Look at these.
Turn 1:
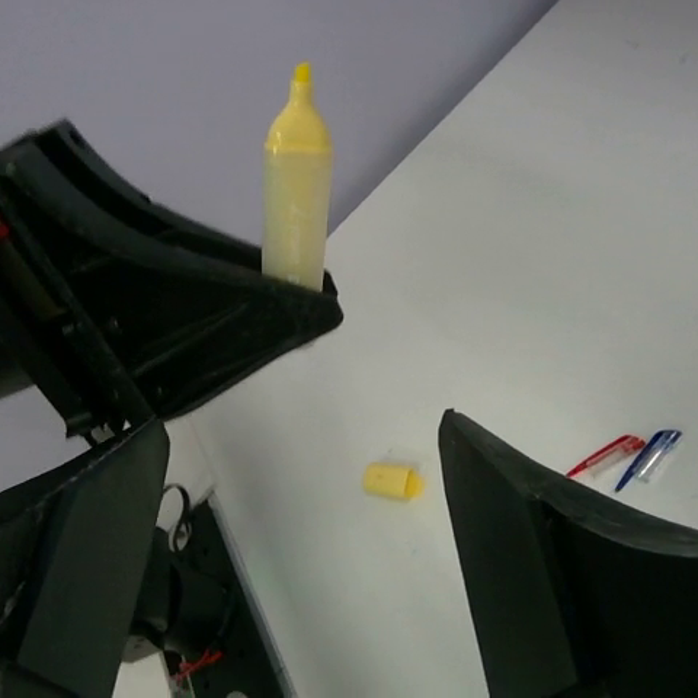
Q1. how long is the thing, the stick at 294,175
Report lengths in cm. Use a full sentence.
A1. The longest measurement of the stick at 294,175 is around 7.3 cm.

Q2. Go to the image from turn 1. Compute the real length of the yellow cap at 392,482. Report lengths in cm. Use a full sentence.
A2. The length of the yellow cap at 392,482 is about 4.5 cm.

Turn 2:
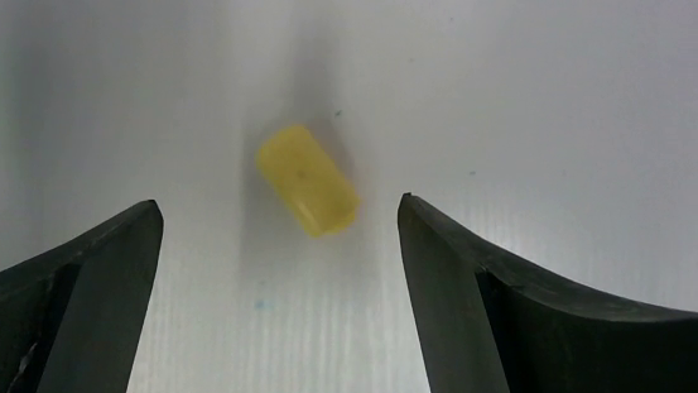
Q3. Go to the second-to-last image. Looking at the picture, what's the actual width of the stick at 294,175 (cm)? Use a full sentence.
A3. In reality, the stick at 294,175 is 2.3 cm wide.

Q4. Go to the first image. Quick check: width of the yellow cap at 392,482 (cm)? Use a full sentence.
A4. The yellow cap at 392,482 is approximately 2.6 cm in width.

